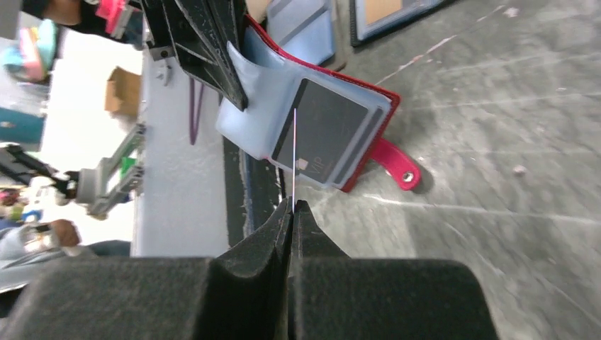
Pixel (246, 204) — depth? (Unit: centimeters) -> The depth is 40.4 centimeters.
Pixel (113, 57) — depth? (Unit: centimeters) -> The depth is 268.4 centimeters.
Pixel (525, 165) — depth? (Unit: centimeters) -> The depth is 19.4 centimeters.
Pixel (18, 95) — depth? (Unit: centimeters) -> The depth is 231.0 centimeters.
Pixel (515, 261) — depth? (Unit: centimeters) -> The depth is 19.0 centimeters.
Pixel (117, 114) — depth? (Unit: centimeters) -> The depth is 252.1 centimeters.
